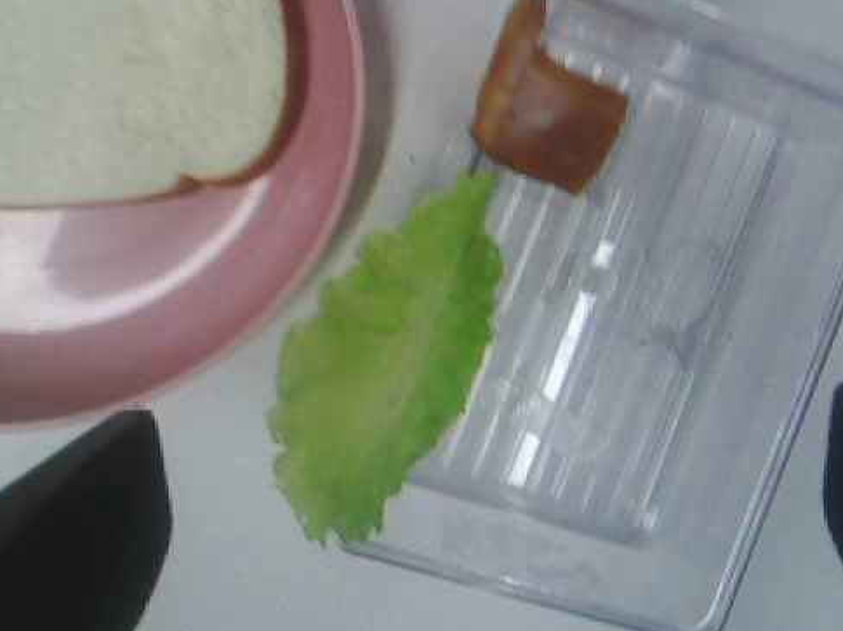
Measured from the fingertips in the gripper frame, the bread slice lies 11 centimetres to the left, 3 centimetres up and 16 centimetres forward.
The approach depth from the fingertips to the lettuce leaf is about 11 centimetres.
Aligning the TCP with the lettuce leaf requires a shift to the left.
